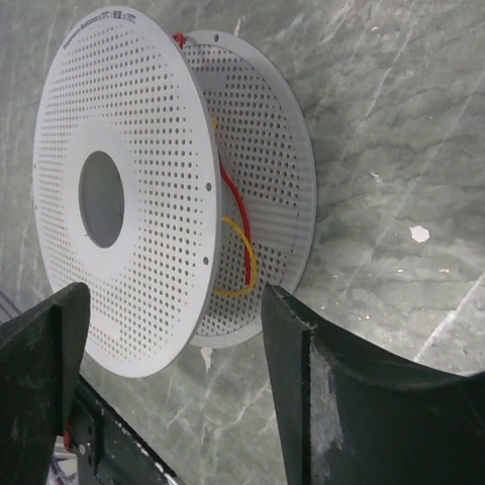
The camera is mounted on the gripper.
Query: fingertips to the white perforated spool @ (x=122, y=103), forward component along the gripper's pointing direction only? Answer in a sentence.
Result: Along the gripper's pointing direction, the white perforated spool @ (x=122, y=103) lies ahead of the fingertips by 11.0 centimeters.
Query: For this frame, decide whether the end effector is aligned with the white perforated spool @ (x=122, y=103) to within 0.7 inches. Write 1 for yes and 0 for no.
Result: 0
